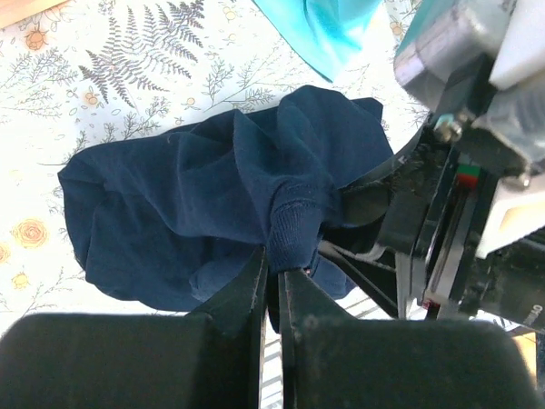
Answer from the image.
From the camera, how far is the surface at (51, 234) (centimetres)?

39.6 centimetres.

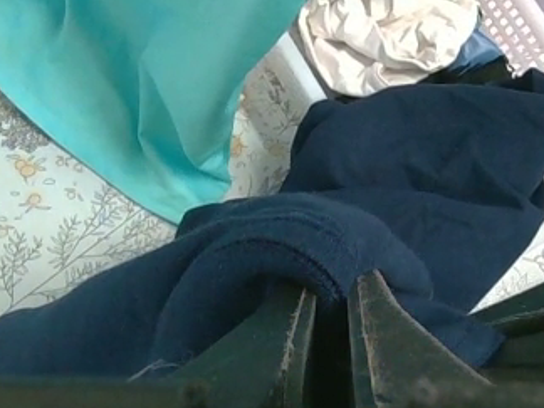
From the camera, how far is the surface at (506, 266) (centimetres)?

46.6 centimetres.

